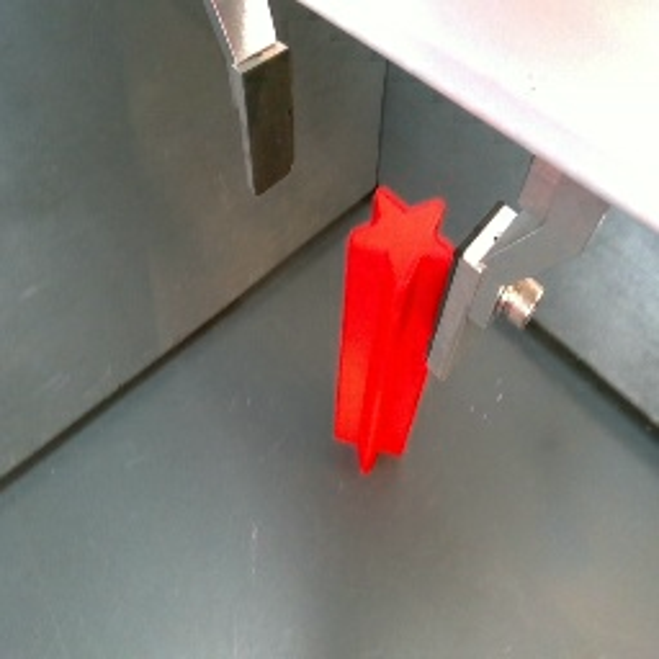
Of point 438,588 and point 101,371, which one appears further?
point 101,371

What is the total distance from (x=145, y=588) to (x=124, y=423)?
64 mm

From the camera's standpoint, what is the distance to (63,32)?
0.613 ft

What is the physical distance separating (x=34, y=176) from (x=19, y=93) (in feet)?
0.089

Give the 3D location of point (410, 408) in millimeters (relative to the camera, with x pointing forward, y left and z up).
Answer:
(171, -38, -24)

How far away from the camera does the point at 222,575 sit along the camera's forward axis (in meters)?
0.173

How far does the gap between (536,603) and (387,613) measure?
65 millimetres

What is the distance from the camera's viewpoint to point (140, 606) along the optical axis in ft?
0.547

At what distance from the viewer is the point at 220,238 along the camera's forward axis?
0.754 feet

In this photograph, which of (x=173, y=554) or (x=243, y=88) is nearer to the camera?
(x=243, y=88)

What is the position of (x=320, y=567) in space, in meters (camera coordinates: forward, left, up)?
(0.176, 0.001, -0.077)

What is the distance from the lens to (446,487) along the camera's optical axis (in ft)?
0.637

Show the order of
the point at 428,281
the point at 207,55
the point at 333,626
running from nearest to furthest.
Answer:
the point at 428,281 → the point at 333,626 → the point at 207,55

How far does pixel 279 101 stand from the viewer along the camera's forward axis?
0.378 feet

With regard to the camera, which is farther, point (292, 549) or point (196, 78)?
point (196, 78)

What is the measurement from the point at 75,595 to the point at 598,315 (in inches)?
10.69

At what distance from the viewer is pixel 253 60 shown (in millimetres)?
107

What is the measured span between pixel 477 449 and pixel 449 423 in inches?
0.65

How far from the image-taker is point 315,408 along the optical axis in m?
0.213

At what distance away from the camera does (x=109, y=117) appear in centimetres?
19.8

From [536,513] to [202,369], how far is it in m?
0.178

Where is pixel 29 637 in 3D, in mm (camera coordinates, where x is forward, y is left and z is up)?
(161, 117, -92)

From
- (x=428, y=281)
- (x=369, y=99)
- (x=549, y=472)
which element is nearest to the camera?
(x=428, y=281)
